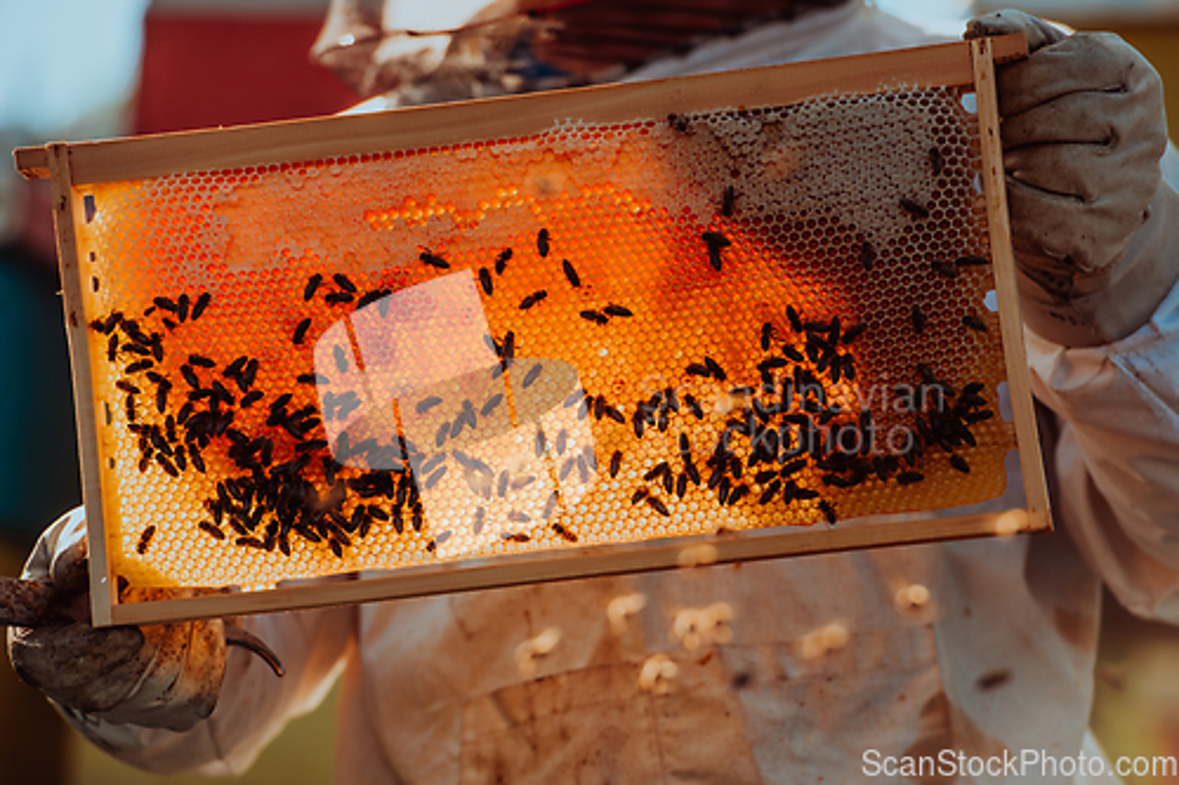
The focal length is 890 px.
(1) Find the distance between the wooden beehive frame located at (527, 121) and the spot at pixel (137, 559). No need to be exact. Reply in plain English.
Solution: Straight-line distance, the wooden beehive frame located at (527, 121) to the spot at pixel (137, 559): 29 centimetres.
(2) Tell me the distance between the spot at pixel (451, 321) and the spot at pixel (361, 156). No need to be exact. Reply in plain English.
Solution: Straight-line distance, the spot at pixel (451, 321) to the spot at pixel (361, 156): 9 centimetres.
(3) For this image, determine the depth of the wooden beehive frame located at (527, 121). No need to be exact. Use a full sentence.
Solution: Measured from the camera, the wooden beehive frame located at (527, 121) is 42 centimetres away.
(4) Depth to the spot at pixel (451, 321), please. No need to be exact. Use a full sentence.
Solution: The spot at pixel (451, 321) appears at a camera distance of 44 centimetres.
